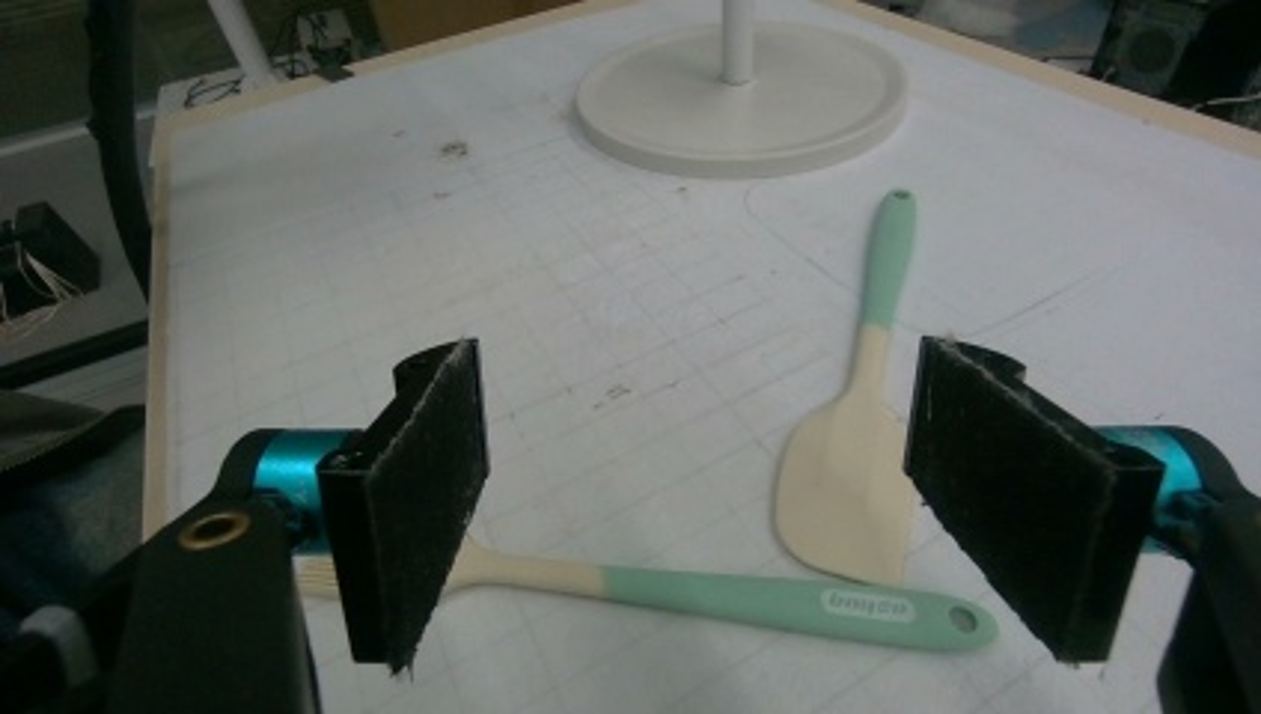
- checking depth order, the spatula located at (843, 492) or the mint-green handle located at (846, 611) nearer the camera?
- the mint-green handle
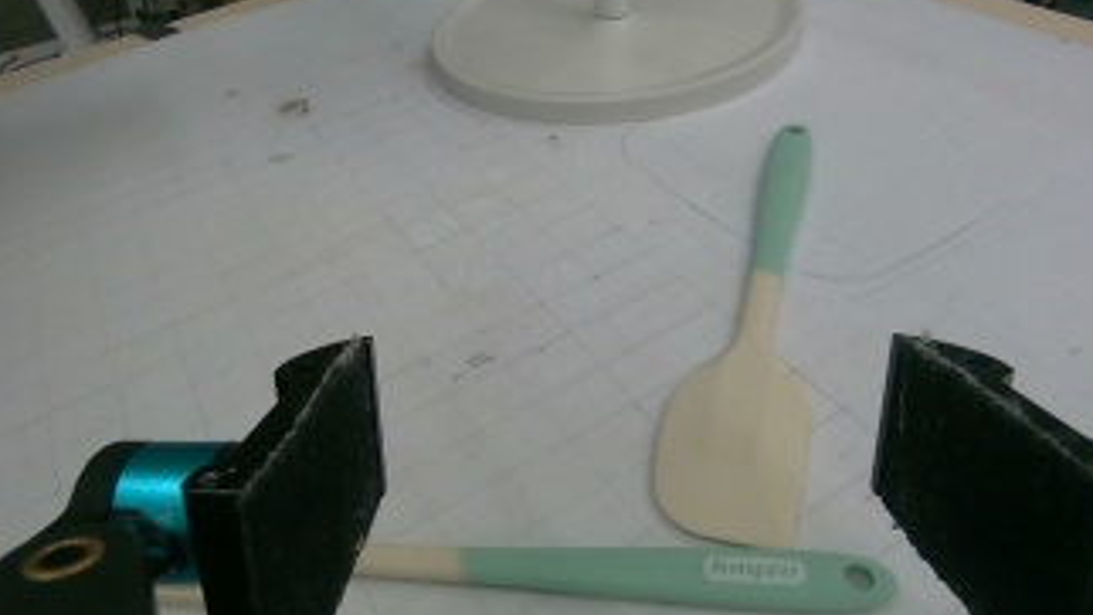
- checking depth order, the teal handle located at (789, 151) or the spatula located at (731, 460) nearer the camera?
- the spatula
